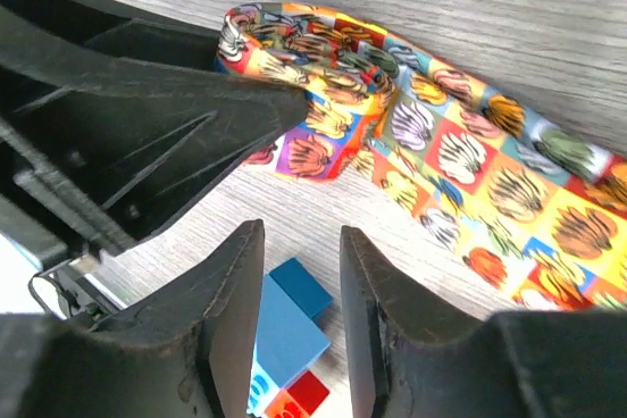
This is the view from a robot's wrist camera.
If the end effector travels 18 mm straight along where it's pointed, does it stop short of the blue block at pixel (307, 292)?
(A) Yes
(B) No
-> (A)
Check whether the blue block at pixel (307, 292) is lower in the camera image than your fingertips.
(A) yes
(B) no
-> (A)
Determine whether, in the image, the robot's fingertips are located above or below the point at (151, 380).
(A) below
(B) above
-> (B)
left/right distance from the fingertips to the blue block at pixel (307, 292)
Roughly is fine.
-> 2 mm to the right
